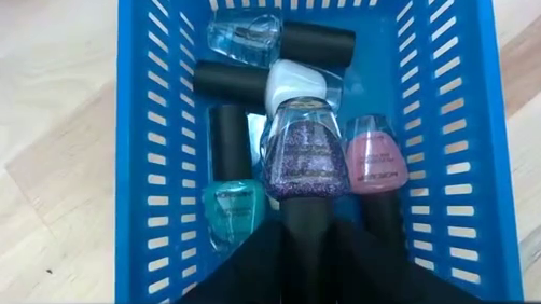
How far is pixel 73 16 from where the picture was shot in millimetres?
174

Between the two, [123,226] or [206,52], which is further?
[206,52]

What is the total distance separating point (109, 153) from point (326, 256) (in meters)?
0.118

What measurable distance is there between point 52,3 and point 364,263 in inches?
7.50

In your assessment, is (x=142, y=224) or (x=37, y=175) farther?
(x=37, y=175)

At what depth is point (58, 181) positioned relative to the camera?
16.2cm

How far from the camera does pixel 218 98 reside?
0.154 m

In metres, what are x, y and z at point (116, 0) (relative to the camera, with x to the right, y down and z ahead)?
(-0.075, -0.074, 0.175)

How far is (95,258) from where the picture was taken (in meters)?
0.156

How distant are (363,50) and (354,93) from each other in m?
0.021

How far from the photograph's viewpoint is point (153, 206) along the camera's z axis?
117 mm

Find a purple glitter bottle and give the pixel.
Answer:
(304, 149)

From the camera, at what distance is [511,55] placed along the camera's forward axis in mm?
163

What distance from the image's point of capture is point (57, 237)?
158 mm

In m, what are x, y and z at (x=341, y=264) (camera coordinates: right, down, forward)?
(0.017, 0.028, 0.085)

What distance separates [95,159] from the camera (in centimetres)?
16.3

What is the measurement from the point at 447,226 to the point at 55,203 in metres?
0.167

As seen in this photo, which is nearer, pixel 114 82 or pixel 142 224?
pixel 142 224
